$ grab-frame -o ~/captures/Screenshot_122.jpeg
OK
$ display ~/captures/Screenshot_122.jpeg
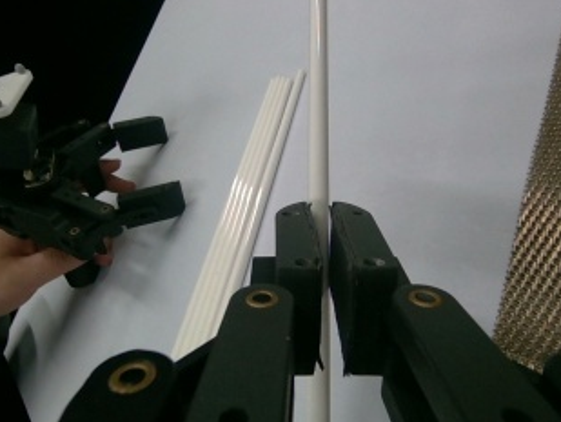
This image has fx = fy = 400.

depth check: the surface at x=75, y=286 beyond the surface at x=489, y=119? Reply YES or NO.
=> YES.
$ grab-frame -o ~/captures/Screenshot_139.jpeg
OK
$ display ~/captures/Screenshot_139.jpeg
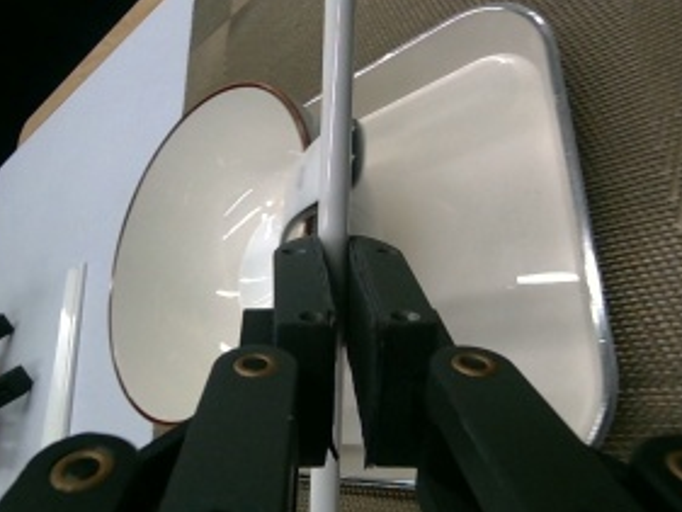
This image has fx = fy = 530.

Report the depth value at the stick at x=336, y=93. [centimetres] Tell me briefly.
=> Maybe 10.1 cm.
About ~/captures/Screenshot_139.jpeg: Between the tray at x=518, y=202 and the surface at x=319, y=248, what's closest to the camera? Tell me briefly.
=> It looks like the surface at x=319, y=248 is nearer.
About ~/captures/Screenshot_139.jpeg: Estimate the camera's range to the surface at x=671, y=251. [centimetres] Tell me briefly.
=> 14.5 cm or so.
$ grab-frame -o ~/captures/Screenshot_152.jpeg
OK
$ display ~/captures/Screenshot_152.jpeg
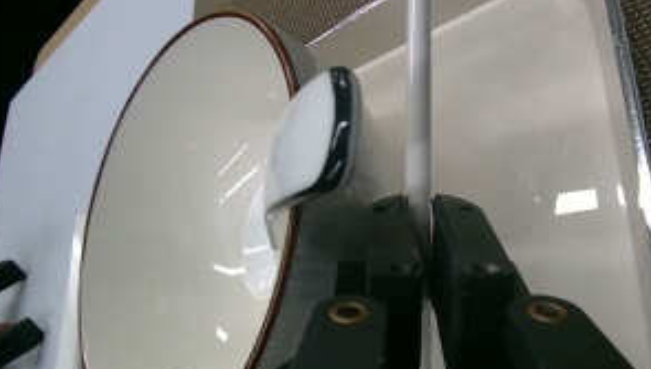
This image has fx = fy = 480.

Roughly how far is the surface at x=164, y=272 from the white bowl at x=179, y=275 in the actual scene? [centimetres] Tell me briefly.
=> Straight line: 0.5 cm.
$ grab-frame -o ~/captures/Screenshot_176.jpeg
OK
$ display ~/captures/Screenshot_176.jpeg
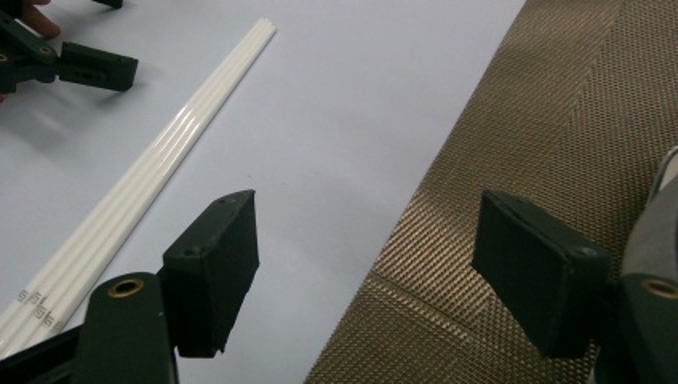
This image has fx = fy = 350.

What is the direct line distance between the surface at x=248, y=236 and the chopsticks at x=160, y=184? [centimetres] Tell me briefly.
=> Somewhere around 12.8 cm.
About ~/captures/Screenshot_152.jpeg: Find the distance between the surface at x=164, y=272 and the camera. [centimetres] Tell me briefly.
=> I'd say 17.7 cm.
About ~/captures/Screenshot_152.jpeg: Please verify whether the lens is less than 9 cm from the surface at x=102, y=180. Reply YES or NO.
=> NO.
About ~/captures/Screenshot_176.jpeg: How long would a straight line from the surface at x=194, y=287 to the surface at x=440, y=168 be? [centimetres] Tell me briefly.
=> My estimate is 13.9 cm.
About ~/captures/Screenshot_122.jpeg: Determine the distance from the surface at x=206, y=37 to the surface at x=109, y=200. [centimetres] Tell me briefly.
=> ~17.3 cm
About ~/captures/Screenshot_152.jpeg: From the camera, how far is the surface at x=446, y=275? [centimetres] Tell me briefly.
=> About 7.9 cm from the camera.
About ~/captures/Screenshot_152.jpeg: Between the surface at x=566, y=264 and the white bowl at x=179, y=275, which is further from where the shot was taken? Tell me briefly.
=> The white bowl at x=179, y=275, it's more distant.
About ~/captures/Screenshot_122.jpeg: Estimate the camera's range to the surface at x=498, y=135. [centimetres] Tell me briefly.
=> The camera is 13.0 cm from the surface at x=498, y=135.
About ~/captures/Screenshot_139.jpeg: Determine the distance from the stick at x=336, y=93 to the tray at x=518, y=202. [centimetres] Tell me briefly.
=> Approximately 9.3 cm.
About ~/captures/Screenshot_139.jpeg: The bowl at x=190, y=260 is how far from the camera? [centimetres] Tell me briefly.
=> 22.1 cm.
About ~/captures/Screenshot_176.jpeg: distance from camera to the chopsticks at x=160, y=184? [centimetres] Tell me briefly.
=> Somewhere near 19.6 cm.
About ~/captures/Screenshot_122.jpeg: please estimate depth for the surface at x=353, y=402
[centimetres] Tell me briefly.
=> Around 13.2 cm.
